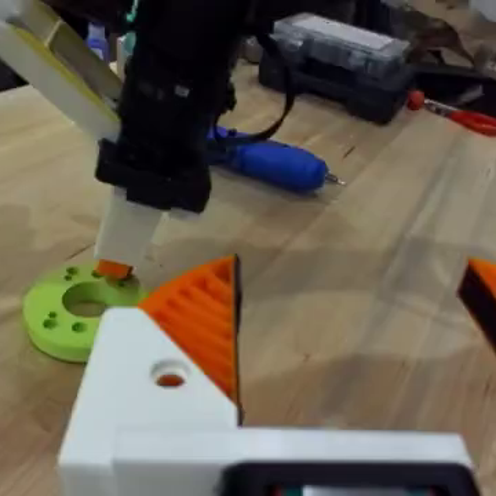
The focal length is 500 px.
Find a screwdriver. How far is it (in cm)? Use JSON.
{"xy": [284, 166], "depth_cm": 55.2}
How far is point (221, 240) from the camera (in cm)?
47.9
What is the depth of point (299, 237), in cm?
50.3
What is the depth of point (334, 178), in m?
0.615
